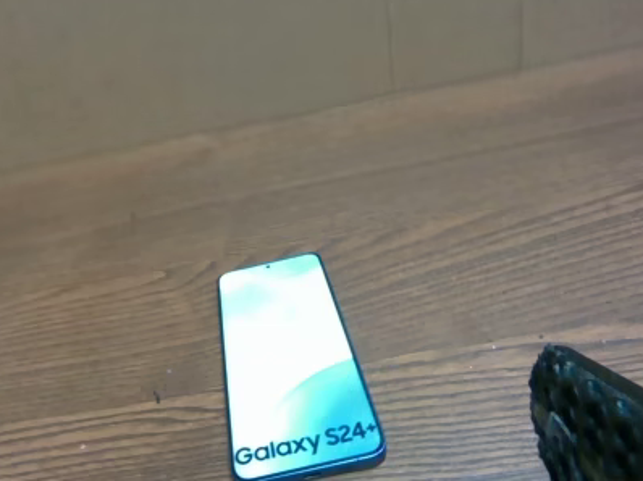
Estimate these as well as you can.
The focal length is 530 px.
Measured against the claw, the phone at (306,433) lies right.
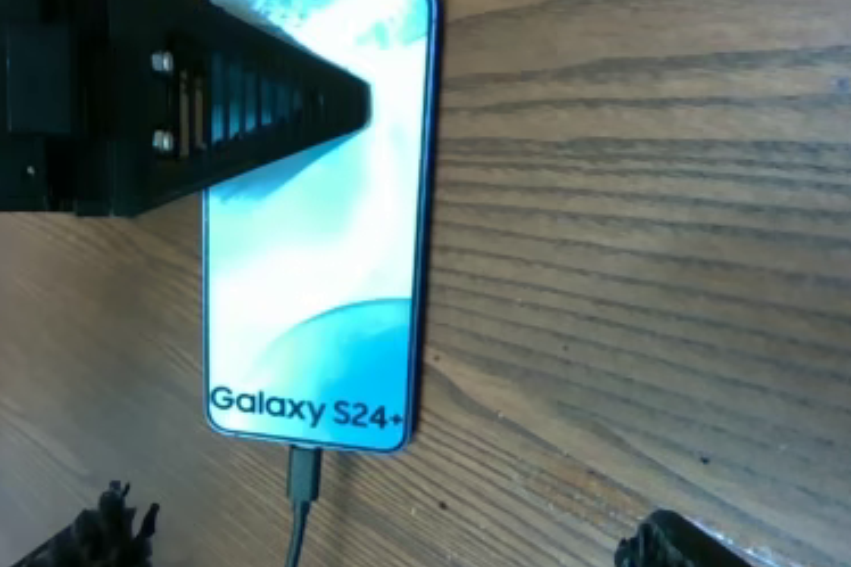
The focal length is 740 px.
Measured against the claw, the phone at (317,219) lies left.
